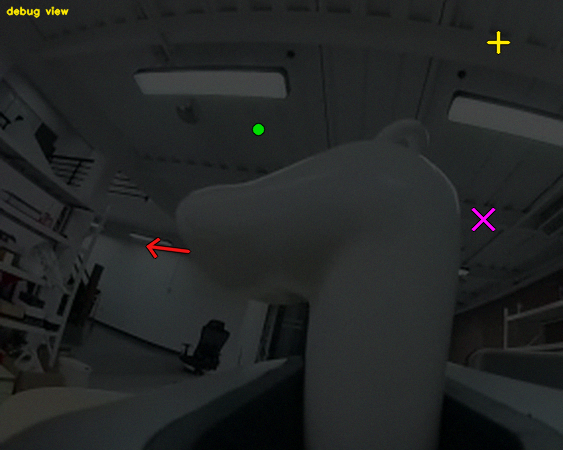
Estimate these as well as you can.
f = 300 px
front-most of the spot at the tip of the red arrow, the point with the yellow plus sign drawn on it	the point with the yellow plus sign drawn on it
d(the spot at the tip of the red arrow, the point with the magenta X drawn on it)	20.0 ft
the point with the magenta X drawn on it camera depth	8.8 ft
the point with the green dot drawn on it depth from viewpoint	8.9 ft
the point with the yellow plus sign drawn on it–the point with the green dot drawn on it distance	6.8 ft
